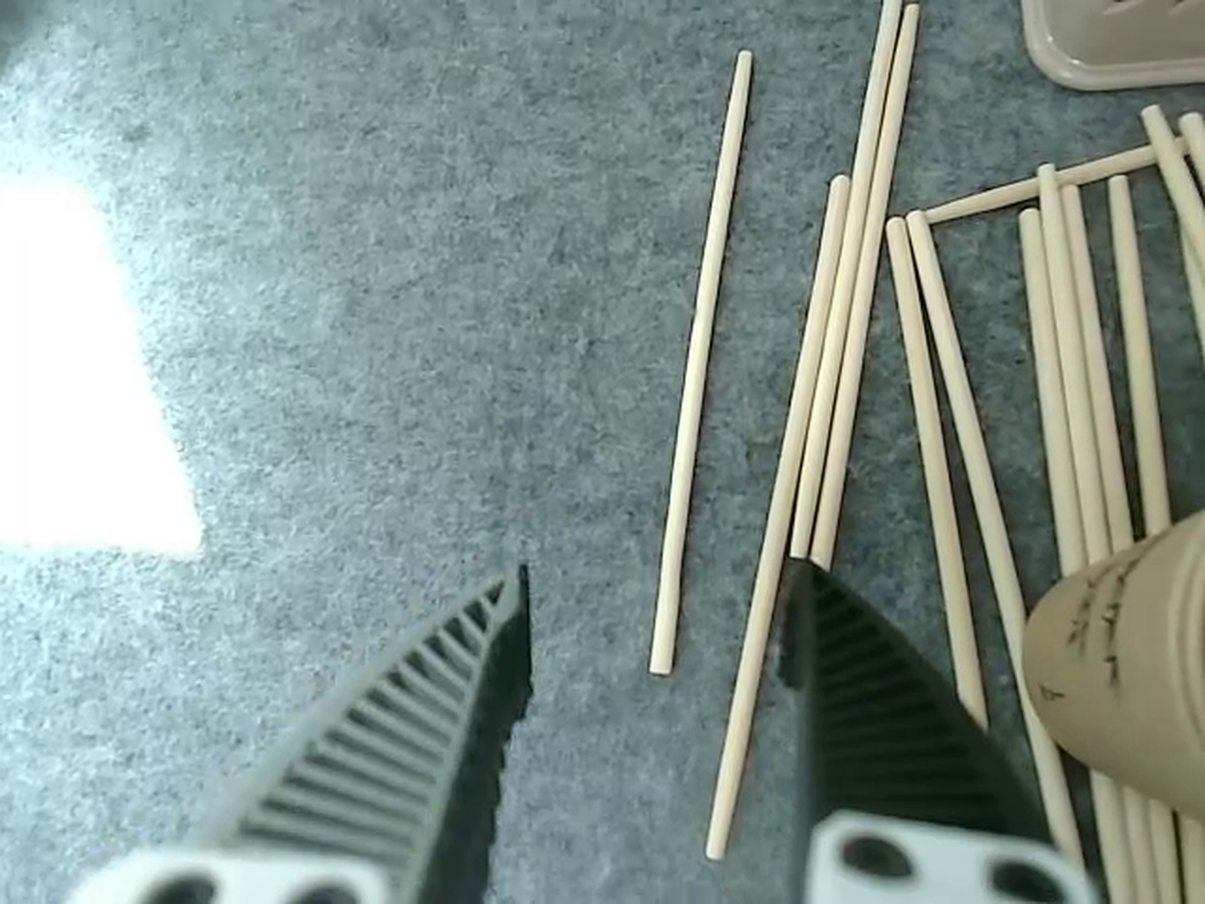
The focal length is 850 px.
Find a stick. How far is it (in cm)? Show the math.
Pixel: (735, 123)
Opposite edges: (658, 673), (741, 51)
Span in pixels = √((741 − 658)² + (673 − 51)²) = 628 px
True span ≈ 19.3 cm
Distance = focal length × true span / span in pixels = 850 × 19.3 / 628 = 26.1 cm
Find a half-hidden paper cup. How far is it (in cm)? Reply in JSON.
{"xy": [1115, 639], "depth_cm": 15.7}
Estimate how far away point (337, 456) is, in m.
0.26
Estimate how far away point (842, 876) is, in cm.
7.6
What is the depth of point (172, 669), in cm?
25.4
